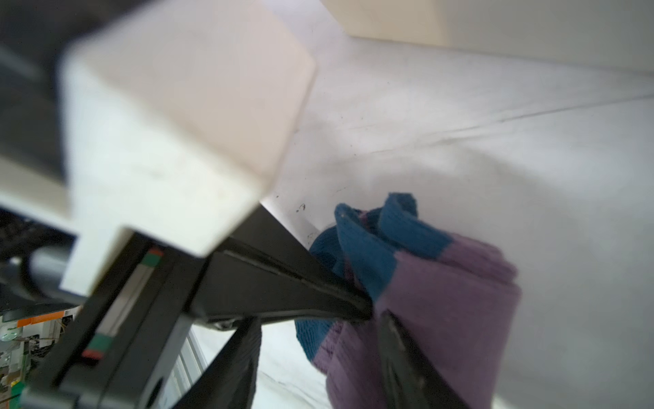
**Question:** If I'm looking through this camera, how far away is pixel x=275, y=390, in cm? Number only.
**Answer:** 17.2

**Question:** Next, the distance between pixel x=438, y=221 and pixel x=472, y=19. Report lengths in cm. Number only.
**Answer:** 7.9

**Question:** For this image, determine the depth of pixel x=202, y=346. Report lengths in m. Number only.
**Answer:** 0.241

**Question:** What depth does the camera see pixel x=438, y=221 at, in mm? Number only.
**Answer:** 112

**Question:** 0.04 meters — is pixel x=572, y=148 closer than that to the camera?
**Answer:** No

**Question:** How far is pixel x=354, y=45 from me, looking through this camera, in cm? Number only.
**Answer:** 14.8

